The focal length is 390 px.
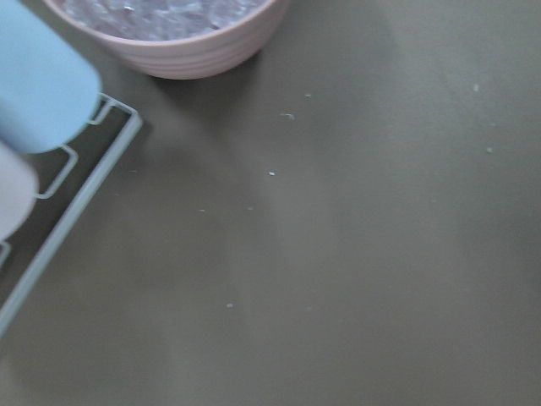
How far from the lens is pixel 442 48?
35.6 centimetres

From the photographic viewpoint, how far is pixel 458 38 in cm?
35.9

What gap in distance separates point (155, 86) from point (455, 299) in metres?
0.303

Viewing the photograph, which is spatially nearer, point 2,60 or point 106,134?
point 2,60

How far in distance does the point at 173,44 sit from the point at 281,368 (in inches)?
9.12

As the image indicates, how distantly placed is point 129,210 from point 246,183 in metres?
0.097

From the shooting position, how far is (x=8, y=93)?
0.680ft

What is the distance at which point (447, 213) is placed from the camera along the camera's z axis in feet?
1.022

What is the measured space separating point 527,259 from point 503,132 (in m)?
0.107

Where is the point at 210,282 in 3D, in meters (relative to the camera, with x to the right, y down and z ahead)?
(-0.046, 0.059, 0.300)

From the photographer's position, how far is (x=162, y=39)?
0.306m

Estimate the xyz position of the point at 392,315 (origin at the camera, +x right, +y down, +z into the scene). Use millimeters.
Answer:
(90, 82, 290)

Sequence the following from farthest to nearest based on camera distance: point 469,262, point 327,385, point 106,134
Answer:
point 106,134 > point 469,262 > point 327,385

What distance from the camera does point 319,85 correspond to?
348 millimetres

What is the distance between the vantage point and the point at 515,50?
0.354m

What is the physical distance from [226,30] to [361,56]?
155 mm

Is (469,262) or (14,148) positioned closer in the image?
(14,148)

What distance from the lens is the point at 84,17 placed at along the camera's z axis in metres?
0.289

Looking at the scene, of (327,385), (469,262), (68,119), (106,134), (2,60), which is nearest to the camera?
(2,60)

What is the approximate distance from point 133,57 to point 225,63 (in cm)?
6.5

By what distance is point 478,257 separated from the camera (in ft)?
0.989

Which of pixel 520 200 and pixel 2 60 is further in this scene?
pixel 520 200

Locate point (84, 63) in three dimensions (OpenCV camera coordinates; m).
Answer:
(-0.116, -0.089, 0.246)
